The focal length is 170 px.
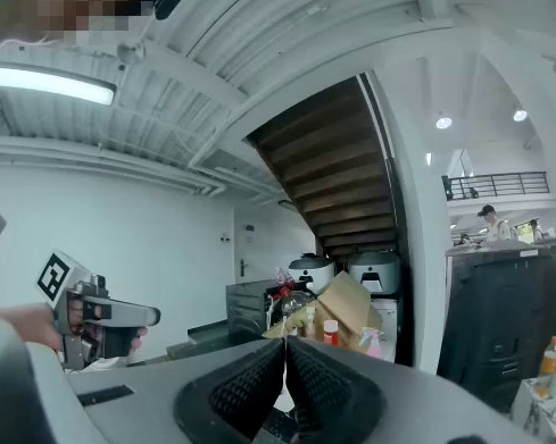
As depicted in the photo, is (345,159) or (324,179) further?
(324,179)

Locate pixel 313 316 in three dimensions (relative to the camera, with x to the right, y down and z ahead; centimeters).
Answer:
(16.1, 43.1, 69.9)

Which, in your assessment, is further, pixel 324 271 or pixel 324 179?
pixel 324 179

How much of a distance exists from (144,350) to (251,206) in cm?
304.3

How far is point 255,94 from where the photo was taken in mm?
1342

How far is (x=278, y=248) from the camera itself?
3.881 metres

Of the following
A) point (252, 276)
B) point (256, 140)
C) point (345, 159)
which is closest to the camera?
point (345, 159)

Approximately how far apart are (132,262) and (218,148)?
1.792m

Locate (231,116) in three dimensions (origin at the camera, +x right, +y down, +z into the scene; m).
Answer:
(-0.441, -1.009, 1.517)

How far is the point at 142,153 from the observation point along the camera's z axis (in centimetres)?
204.0

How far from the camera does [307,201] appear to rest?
2473 millimetres

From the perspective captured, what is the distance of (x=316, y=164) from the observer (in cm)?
195.7

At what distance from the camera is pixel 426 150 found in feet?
2.382

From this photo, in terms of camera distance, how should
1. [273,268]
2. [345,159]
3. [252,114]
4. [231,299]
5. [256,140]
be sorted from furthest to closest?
[273,268] > [256,140] > [345,159] > [252,114] > [231,299]

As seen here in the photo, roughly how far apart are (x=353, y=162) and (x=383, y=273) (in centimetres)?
123.0

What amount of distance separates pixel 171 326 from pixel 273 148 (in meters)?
2.738

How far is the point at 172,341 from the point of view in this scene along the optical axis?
1841mm

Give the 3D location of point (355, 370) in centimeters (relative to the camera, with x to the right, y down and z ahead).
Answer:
(3.2, 6.0, 5.0)

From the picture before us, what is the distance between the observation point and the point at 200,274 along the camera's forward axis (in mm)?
2455

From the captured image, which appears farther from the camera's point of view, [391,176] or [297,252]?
[297,252]

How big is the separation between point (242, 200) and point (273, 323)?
2655 millimetres

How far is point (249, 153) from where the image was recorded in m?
2.130

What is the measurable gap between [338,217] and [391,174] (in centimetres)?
92.4
